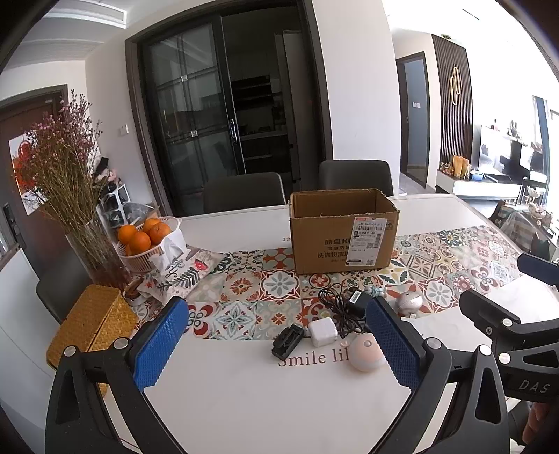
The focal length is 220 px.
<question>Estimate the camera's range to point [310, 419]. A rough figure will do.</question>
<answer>0.23 meters</answer>
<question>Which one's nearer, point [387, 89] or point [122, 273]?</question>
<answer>point [122, 273]</answer>
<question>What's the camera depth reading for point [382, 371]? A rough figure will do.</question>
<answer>0.28 meters</answer>
